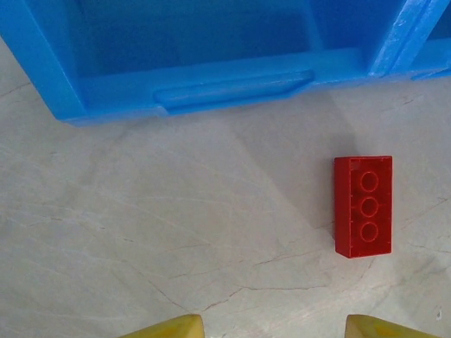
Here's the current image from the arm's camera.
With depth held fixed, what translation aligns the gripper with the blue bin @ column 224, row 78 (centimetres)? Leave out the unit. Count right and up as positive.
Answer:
(-2.2, 5.7)
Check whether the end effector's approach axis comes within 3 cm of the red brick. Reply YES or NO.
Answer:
NO
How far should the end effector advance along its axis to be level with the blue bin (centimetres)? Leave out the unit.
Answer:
9.2
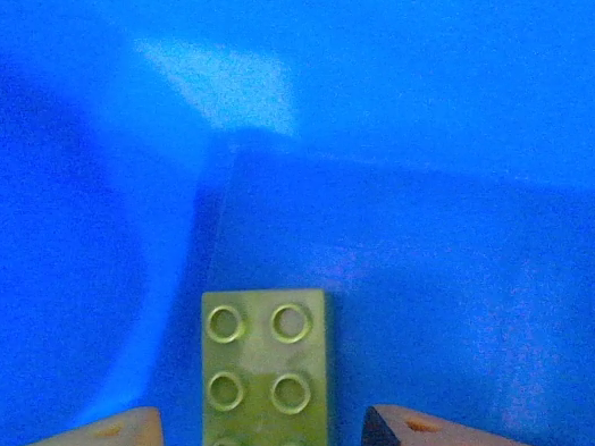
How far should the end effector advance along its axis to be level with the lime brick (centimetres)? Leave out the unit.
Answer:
1.1
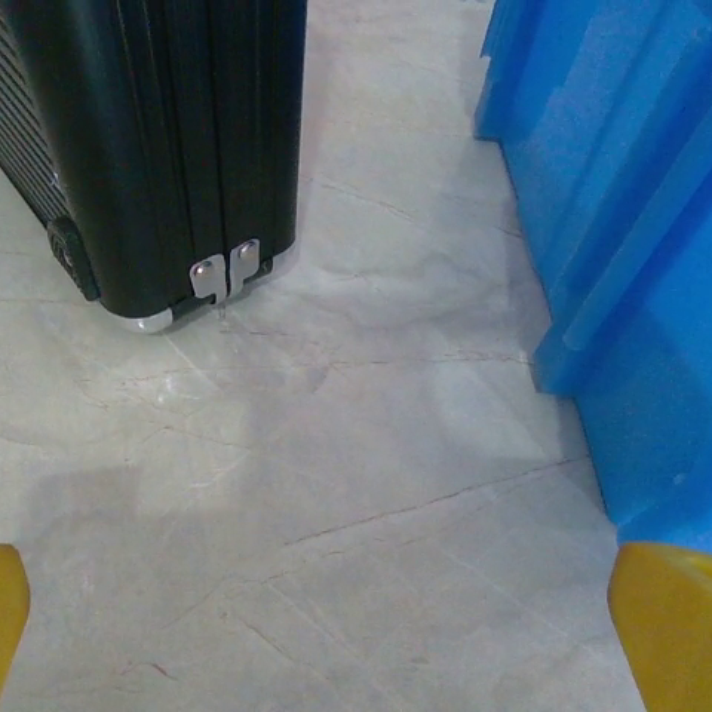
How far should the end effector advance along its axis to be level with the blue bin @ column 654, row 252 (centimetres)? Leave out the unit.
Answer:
5.3
